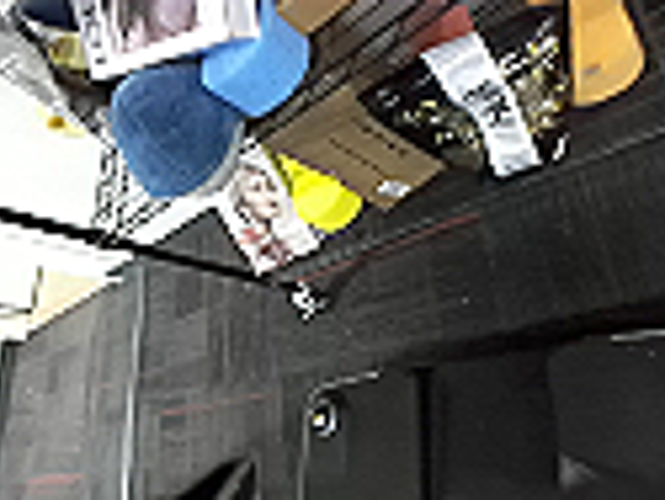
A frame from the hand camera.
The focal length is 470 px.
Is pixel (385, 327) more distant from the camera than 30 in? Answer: yes
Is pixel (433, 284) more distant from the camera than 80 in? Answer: no
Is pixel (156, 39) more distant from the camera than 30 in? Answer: no
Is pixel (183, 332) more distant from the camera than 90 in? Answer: no
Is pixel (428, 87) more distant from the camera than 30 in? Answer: no
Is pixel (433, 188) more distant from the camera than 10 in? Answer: yes
